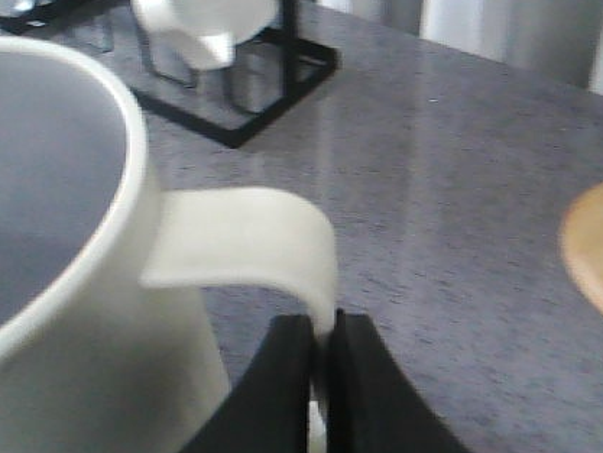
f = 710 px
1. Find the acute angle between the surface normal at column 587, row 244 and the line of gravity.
4°
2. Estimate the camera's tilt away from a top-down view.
47°
